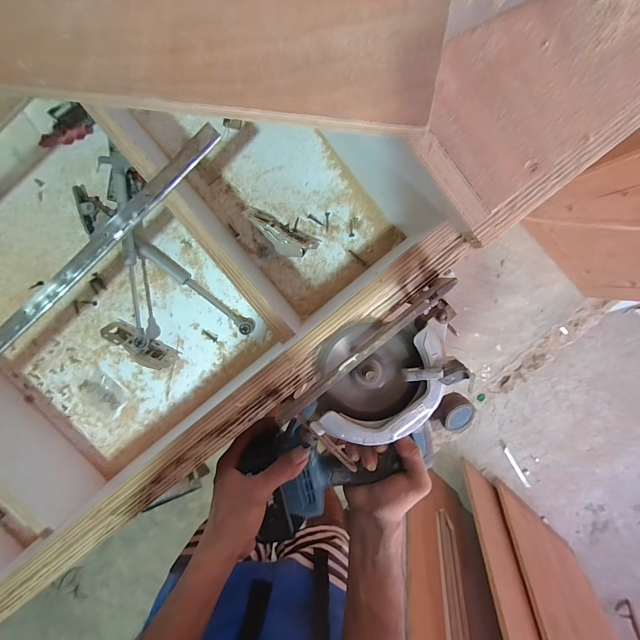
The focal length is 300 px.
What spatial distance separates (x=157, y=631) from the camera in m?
0.262

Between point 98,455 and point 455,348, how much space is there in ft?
3.280

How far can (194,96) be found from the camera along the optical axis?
0.232m

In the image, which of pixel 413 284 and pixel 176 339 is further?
pixel 176 339

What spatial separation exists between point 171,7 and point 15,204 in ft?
1.384

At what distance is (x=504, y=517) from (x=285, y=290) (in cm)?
147.4

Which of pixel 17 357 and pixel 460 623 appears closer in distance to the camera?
pixel 17 357

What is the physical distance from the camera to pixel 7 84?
24.0cm

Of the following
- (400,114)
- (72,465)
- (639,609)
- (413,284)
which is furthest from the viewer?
(639,609)

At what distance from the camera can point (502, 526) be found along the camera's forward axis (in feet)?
4.104

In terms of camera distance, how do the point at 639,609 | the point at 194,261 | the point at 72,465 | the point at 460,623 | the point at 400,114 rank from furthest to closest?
the point at 639,609, the point at 460,623, the point at 72,465, the point at 194,261, the point at 400,114

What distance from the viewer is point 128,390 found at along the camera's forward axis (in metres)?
0.476

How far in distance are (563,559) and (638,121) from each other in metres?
1.937

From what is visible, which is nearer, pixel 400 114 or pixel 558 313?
pixel 400 114

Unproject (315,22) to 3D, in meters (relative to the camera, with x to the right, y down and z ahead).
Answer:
(-0.003, -0.214, 0.215)

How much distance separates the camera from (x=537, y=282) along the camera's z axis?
1.026 metres

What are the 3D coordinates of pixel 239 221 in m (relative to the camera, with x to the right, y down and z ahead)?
(-0.118, -0.144, 0.436)

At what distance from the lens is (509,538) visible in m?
1.207

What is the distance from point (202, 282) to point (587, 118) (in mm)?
455

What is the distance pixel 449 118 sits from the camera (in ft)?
0.782

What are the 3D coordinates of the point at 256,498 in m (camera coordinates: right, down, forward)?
(-0.066, 0.185, 0.309)

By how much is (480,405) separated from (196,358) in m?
1.384

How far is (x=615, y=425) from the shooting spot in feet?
4.667
